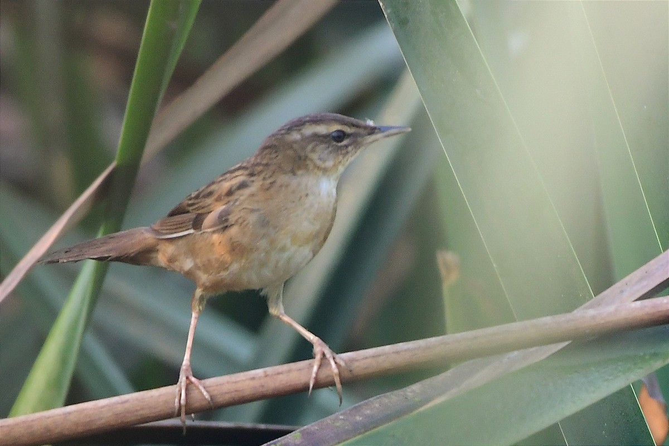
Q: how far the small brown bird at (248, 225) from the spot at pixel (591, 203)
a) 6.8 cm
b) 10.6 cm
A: b) 10.6 cm
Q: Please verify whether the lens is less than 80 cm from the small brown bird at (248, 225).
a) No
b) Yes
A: b) Yes
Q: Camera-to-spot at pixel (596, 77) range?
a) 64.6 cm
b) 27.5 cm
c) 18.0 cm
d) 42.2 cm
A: b) 27.5 cm
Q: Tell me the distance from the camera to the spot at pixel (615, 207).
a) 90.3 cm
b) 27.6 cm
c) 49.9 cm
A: b) 27.6 cm
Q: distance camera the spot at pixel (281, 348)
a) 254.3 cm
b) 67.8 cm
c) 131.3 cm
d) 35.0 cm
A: d) 35.0 cm
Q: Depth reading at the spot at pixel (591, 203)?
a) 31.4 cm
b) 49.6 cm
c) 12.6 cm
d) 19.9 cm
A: a) 31.4 cm
